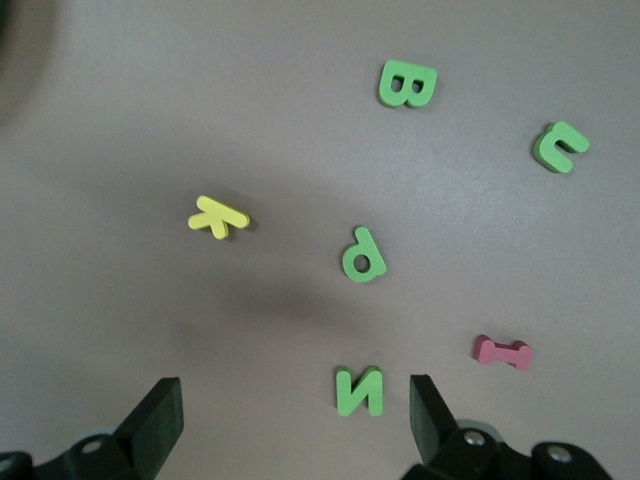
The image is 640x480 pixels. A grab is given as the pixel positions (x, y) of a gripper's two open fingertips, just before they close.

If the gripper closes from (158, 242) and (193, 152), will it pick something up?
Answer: No

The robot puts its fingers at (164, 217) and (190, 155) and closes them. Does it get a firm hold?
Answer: No

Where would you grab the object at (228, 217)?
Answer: [[209, 249], [235, 188]]

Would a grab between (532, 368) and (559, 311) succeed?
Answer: No

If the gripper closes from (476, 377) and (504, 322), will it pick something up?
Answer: Yes

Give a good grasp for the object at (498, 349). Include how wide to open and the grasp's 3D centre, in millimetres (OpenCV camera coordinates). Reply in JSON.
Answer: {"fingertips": [[460, 342], [543, 363]], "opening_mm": 54, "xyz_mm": [114, 71, 243]}

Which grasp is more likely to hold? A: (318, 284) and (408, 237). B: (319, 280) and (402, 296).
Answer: A

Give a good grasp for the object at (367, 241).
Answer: [[325, 270], [393, 239]]

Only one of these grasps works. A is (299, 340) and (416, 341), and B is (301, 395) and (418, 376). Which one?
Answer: B

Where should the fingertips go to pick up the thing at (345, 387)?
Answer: [[319, 389], [398, 389]]

